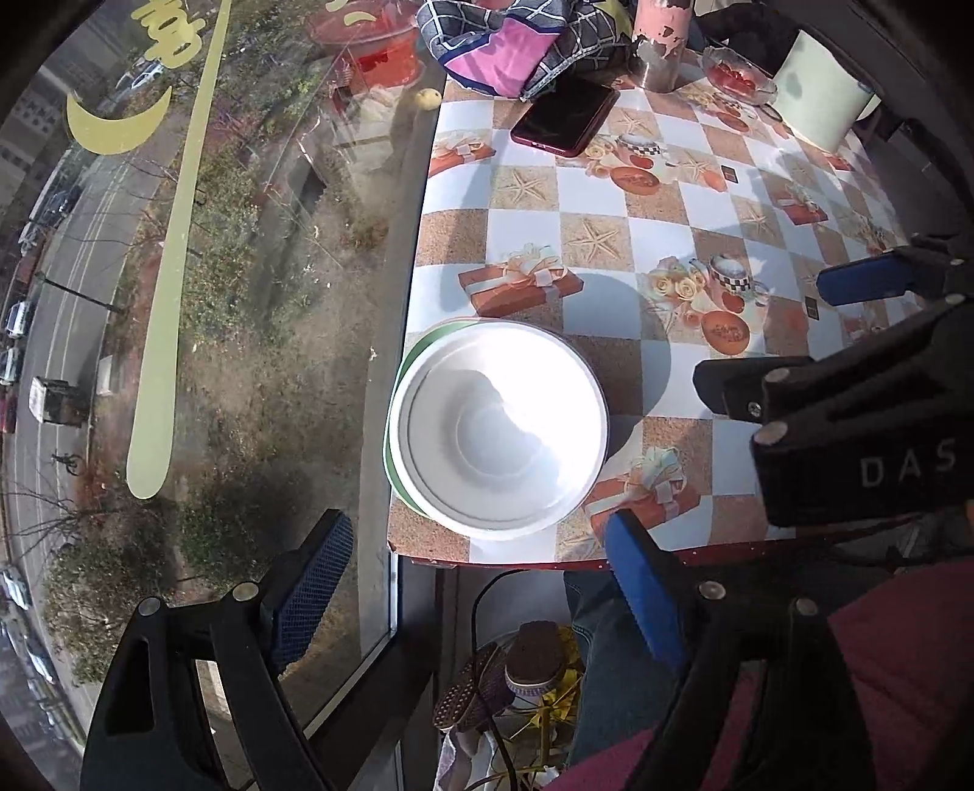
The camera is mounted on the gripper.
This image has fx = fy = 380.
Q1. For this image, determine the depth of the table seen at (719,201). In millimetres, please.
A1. I'd estimate 264 mm.

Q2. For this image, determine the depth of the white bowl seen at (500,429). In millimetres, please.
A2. I'd estimate 250 mm.

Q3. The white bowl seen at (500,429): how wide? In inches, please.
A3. Something like 5.2 in.

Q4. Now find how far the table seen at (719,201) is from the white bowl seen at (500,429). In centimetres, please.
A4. Just about 30.6 cm.

